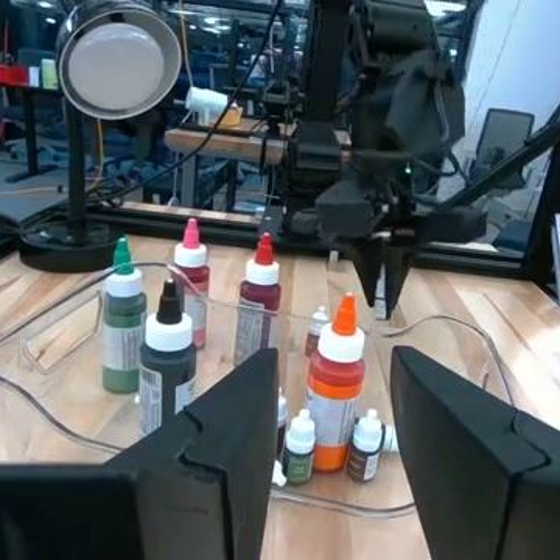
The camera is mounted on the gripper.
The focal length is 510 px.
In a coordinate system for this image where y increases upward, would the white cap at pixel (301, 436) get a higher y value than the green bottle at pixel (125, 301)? No.
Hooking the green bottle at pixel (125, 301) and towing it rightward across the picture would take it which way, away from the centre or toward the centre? Toward the centre.
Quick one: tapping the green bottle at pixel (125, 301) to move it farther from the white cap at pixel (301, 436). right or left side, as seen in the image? Right.
